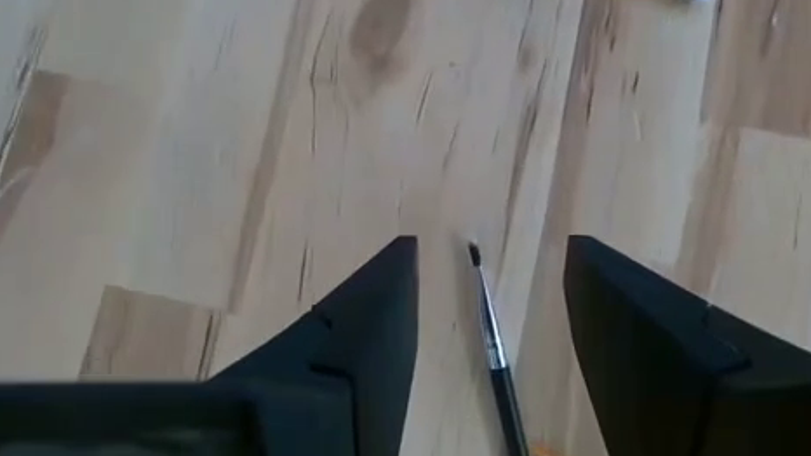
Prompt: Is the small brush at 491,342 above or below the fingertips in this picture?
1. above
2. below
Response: 2

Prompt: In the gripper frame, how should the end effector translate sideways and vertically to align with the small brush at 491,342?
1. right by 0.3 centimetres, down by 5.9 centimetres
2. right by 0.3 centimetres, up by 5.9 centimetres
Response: 1

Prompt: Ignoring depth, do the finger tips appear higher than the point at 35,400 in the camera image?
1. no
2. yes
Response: 2

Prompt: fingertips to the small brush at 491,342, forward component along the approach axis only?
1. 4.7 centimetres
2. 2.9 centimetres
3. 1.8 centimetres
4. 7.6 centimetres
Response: 1

